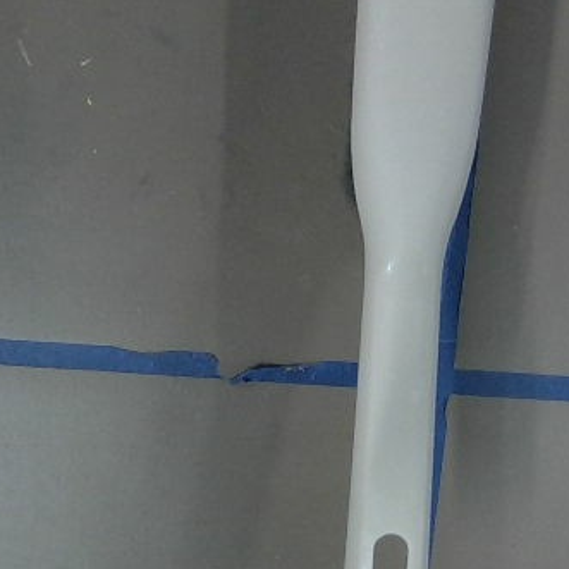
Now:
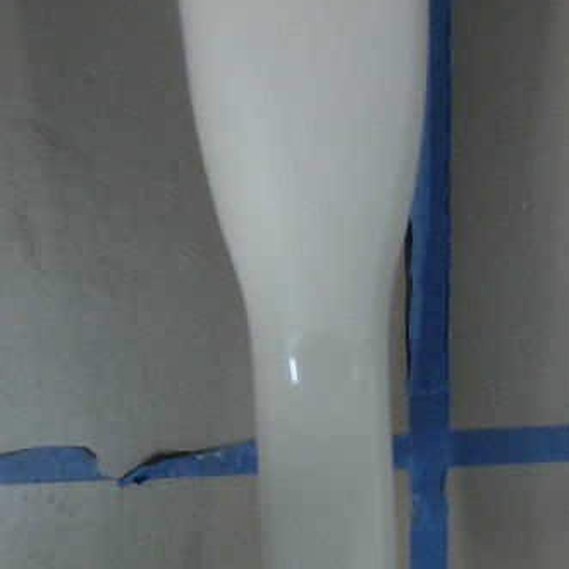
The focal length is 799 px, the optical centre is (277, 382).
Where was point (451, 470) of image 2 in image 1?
[452, 396]
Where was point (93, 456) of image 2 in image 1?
[216, 361]
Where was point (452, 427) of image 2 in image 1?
[456, 367]
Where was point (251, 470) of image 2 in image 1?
[321, 381]
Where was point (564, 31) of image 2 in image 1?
[548, 126]
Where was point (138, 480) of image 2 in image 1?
[243, 380]
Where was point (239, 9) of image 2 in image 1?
[385, 87]
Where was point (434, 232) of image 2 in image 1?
[458, 237]
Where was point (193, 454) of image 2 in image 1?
[283, 367]
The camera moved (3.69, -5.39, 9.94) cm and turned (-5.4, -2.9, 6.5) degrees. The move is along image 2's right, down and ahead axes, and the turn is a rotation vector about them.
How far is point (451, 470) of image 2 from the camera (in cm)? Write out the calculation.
Match in image 1: (452, 396)
Lens distortion: small
With the camera's turn undone = (452, 396) rotated by (5.4, 2.9, -6.5) degrees = (492, 298)
Disparity in y = 298 - 470 = -172 px
Pixels from centre = 298 - 382 = -84 px
Depth = (focal length · move down - pixels from centre · move ahead) / disparity = (799 · (-5.39) - (-84) · 9.94) / (-172) = (-4306.61 - (-834.96)) / (-172) = -3471.65 / (-172) = 20.2 cm
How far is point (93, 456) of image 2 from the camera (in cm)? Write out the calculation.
Match in image 1: (216, 361)
Lens distortion: small
With the camera's turn undone = (216, 361) rotated by (5.4, 2.9, -6.5) degrees = (250, 290)
Disparity in y = 290 - 456 = -166 px
Pixels from centre = 290 - 382 = -92 px
Depth = (focal length · move down - pixels from centre · move ahead) / disparity = (799 · (-5.39) - (-92) · 9.94) / (-166) = (-4306.61 - (-914.48)) / (-166) = -3392.13 / (-166) = 20.4 cm
